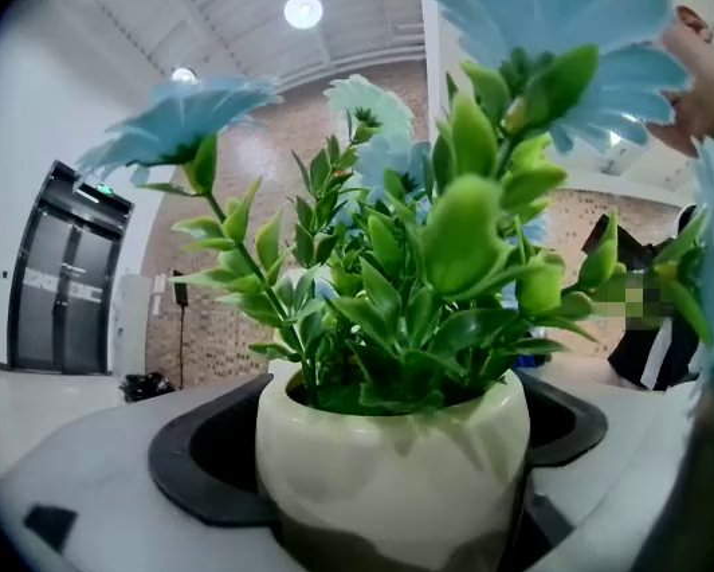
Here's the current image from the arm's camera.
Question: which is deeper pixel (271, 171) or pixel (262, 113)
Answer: Pixel (262, 113)

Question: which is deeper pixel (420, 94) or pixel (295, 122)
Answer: Pixel (295, 122)

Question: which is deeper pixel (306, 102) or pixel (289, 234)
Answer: Pixel (306, 102)

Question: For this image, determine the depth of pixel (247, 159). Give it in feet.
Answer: 8.6 ft

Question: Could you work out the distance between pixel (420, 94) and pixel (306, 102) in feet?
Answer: 6.0 ft

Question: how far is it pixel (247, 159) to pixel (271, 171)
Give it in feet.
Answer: 2.4 ft

